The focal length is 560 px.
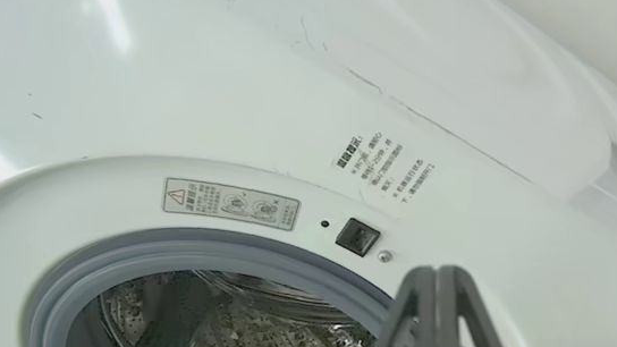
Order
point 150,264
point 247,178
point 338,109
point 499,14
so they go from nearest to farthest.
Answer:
point 338,109 → point 247,178 → point 150,264 → point 499,14

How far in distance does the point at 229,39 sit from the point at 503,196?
16.4cm

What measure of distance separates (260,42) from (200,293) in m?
0.643

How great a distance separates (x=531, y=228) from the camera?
0.312 metres

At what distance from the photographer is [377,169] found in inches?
12.36

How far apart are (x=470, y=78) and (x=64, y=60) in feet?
0.797

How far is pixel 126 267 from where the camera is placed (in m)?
0.407

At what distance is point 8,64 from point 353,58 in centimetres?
17.6

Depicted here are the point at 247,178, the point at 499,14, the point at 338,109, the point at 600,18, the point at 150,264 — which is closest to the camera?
the point at 338,109

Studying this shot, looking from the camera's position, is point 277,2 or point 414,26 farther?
point 414,26

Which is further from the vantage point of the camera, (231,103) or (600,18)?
(600,18)

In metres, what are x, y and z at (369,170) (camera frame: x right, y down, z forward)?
(0.033, -0.002, 0.315)

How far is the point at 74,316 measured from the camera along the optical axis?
17.75 inches

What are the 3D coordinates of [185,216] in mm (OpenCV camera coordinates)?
(-77, 28, 381)

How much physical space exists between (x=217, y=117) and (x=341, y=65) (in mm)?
72

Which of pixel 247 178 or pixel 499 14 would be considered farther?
pixel 499 14

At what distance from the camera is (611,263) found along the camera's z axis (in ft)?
1.032

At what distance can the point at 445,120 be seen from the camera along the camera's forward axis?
30.7cm

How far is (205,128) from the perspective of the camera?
1.057 feet

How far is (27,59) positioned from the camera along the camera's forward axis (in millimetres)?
326

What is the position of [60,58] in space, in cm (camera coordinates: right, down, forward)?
(-12.1, -5.6, 32.1)

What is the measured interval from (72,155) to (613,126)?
48.0 centimetres

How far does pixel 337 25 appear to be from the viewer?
336 millimetres
